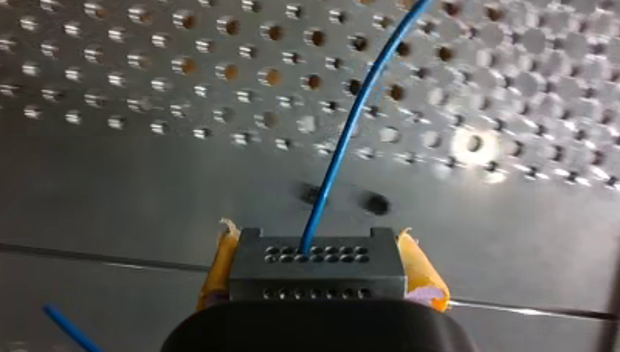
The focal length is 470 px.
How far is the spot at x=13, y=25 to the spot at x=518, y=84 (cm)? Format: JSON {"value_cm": 23.5}
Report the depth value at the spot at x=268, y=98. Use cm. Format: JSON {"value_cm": 22.2}
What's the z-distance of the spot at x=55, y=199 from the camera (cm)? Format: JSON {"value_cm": 23.0}
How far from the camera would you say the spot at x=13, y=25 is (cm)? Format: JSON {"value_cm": 21.5}
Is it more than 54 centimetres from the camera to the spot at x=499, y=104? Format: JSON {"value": false}
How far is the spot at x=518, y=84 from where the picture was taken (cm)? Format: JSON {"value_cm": 22.1}
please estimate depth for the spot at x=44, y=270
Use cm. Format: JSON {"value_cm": 23.6}
